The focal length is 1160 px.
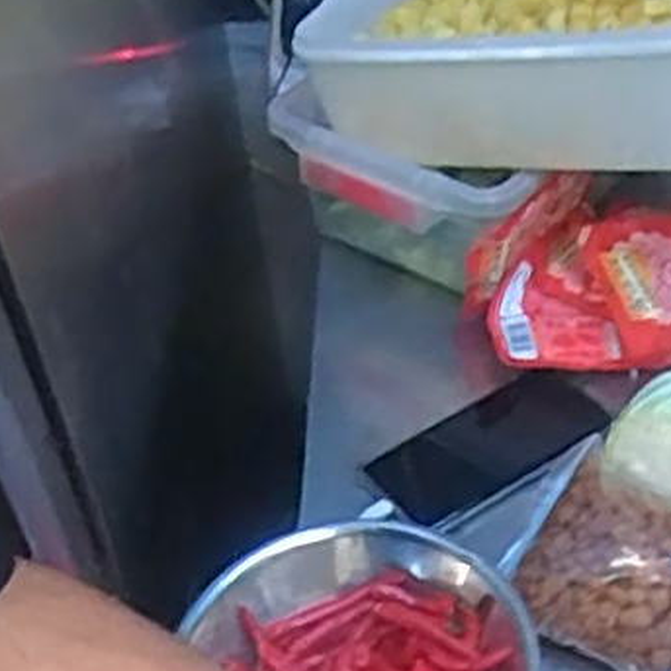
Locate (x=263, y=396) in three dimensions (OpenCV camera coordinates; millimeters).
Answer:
(-72, 63, 1212)

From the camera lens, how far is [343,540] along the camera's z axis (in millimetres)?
678

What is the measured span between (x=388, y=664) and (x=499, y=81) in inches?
15.65

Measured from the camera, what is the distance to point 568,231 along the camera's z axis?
0.869 m

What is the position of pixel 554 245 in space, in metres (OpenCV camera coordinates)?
(0.168, -0.069, 0.871)

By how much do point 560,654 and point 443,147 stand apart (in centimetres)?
37.3

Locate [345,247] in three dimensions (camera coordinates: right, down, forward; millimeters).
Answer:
(10, -72, 967)

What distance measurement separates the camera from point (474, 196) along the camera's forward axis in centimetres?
79.5

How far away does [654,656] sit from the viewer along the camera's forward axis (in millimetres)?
592

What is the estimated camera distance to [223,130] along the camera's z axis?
118.6cm

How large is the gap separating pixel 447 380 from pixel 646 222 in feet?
0.651

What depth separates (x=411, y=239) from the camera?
0.896 meters

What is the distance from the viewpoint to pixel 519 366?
82.2cm

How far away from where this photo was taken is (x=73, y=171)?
1079 millimetres

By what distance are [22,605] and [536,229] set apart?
0.560 meters

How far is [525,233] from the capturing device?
85.4 centimetres
